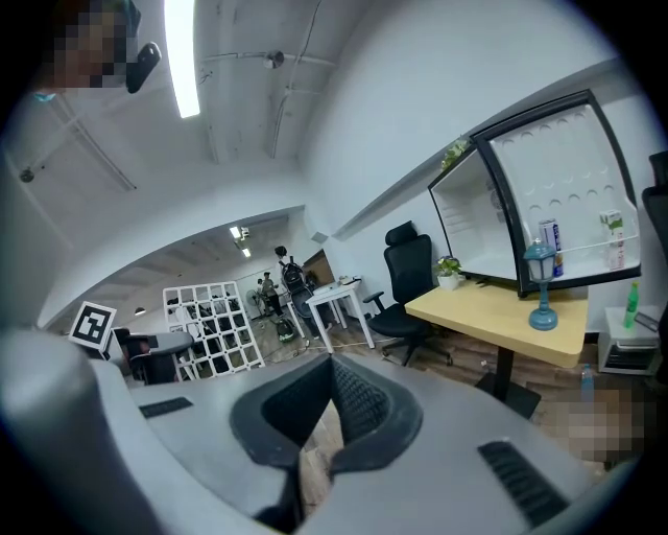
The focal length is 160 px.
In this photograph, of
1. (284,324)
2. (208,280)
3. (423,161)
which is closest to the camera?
(423,161)

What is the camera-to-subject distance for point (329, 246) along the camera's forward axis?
2499mm

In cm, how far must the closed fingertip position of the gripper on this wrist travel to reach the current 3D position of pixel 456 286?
69.9

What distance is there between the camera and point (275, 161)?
2.227 metres

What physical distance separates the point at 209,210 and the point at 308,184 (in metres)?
1.573

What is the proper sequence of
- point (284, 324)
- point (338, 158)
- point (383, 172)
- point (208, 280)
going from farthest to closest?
point (208, 280) > point (284, 324) > point (338, 158) > point (383, 172)

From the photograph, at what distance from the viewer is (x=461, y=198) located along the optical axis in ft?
1.982

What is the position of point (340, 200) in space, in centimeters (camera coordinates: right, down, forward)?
(7.1, -93.8, 184.5)

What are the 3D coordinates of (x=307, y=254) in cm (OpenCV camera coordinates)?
(-65.8, -51.0, 370.8)

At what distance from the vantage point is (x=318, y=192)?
2.219 metres

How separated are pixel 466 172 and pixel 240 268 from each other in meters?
5.736

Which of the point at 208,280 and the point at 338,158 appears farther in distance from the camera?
the point at 208,280

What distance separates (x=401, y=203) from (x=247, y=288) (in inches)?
200.39

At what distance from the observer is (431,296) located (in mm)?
608

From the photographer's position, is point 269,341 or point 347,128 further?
point 269,341

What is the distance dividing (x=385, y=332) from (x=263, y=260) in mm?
5015

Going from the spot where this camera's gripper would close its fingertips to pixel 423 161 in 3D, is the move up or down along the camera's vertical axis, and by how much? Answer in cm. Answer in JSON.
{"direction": "up", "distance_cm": 84.6}

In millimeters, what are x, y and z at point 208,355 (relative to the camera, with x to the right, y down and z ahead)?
(-210, 132, 204)

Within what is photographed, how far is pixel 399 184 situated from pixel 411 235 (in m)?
0.456

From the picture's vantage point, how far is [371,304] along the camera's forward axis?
230.6 centimetres

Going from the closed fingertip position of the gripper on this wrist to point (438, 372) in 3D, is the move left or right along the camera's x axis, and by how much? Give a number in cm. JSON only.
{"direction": "right", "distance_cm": 78.8}

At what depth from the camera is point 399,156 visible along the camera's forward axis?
1003 millimetres

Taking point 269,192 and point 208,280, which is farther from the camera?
point 208,280

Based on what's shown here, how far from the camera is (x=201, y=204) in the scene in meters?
1.723

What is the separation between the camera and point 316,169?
203.6 cm

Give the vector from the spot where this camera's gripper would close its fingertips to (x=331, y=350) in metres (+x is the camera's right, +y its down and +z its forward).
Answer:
(-0.036, 0.838, 1.683)

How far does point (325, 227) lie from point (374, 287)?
1.171 meters
